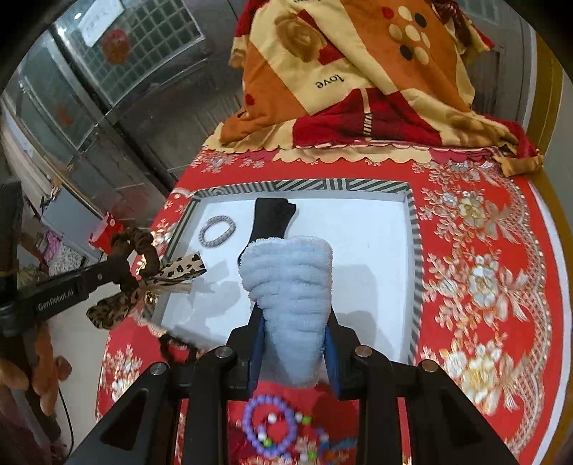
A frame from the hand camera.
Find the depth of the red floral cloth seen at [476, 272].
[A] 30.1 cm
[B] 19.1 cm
[B]
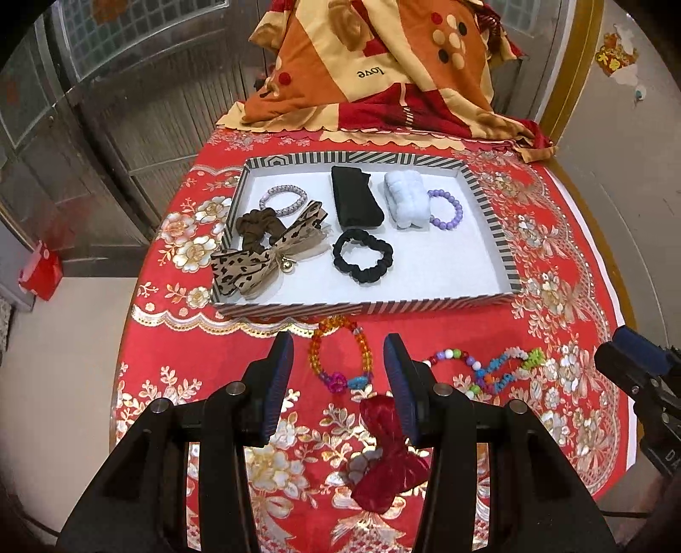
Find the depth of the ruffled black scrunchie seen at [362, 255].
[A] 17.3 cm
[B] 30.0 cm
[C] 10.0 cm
[B]
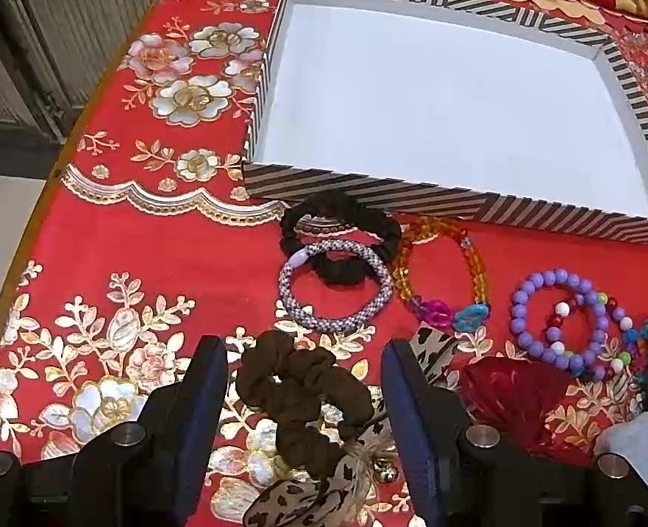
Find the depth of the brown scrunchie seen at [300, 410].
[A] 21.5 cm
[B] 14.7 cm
[A]
